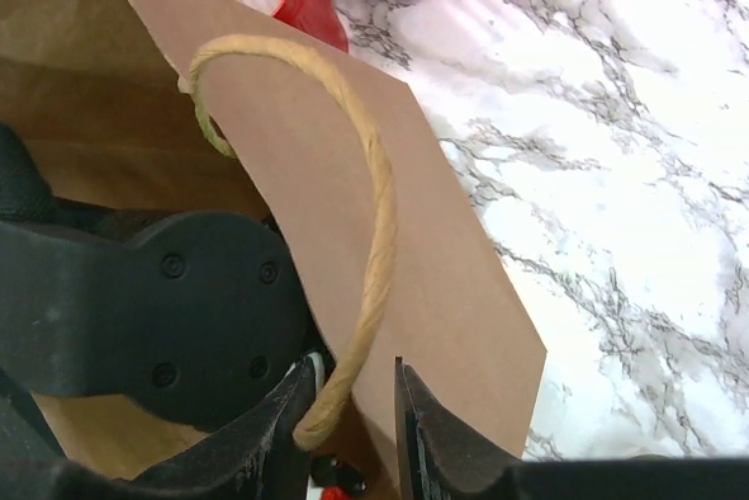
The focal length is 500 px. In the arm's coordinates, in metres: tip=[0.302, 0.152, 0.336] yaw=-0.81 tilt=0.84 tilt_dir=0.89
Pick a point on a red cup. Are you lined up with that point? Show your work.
Red cup: pixel (313, 18)
Spot straight below the gripper: (420, 312)
Offset right in the picture ≈ -0.071 m
Offset up in the picture ≈ 0.227 m
Picture right, in the arm's axes = (cos(yaw), sin(yaw)) = (cos(-0.81), sin(-0.81)) = (0.689, -0.724)
Picture up, in the arm's axes = (-sin(yaw), cos(yaw)) = (0.724, 0.689)
Move = offset right * picture right + offset up * picture up = -0.071 * (0.689, -0.724) + 0.227 * (0.724, 0.689) = (0.115, 0.208) m
Target = tip + move = (0.302, 0.152) + (0.115, 0.208) = (0.417, 0.360) m
Distance to move = sqrt(0.115^2 + 0.208^2) = 0.238 m
Lined up (within 0.02 m)? 0.238 >= 0.02, so no
